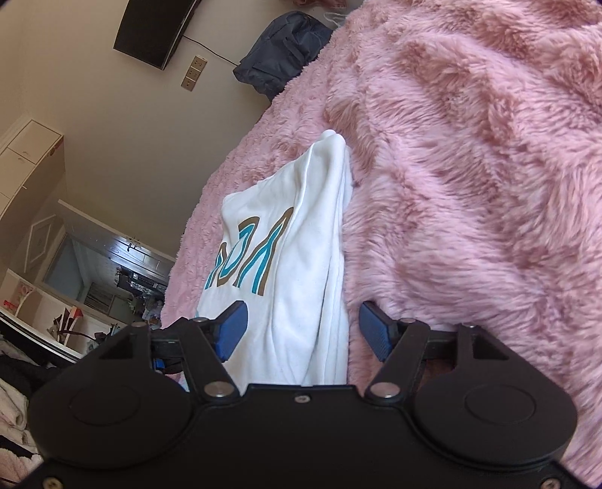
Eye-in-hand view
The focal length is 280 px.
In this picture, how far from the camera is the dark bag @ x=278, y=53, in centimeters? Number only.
114.7
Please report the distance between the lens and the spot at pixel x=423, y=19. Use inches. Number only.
7.8
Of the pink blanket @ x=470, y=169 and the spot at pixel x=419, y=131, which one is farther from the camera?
spot at pixel x=419, y=131
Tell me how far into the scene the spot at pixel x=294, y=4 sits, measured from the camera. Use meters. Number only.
1.044
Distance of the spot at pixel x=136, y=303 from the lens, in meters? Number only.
5.857
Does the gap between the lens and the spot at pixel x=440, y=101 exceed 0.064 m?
Yes.
